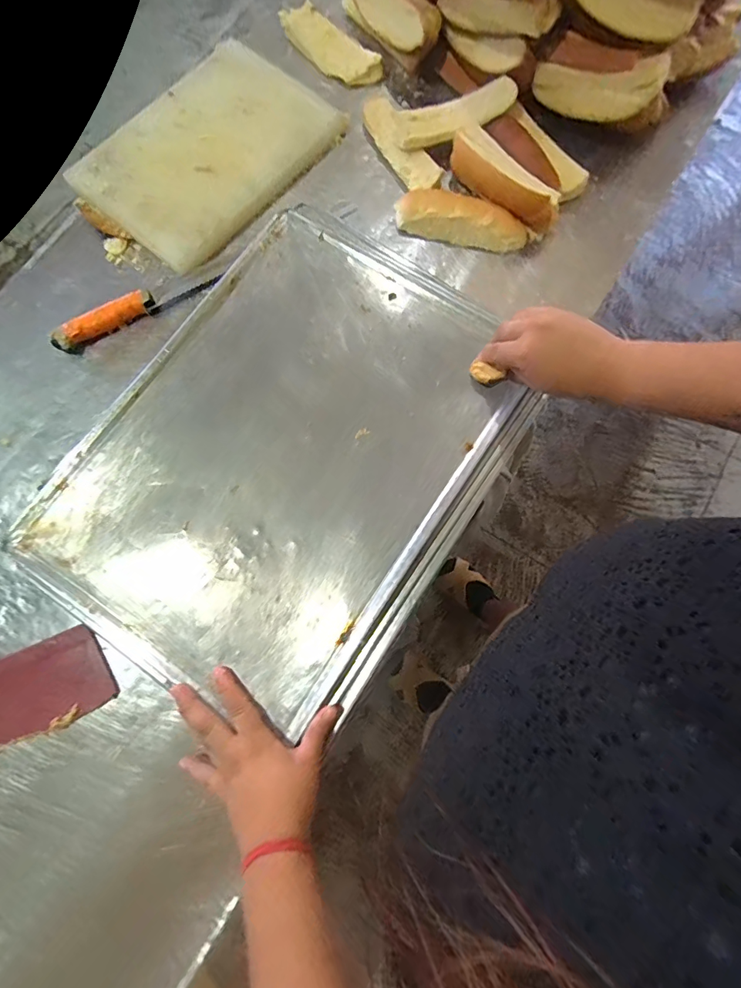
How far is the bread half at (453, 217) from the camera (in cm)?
52.3
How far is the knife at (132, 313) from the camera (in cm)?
50.3
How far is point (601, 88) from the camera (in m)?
0.50
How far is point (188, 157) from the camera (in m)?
0.54
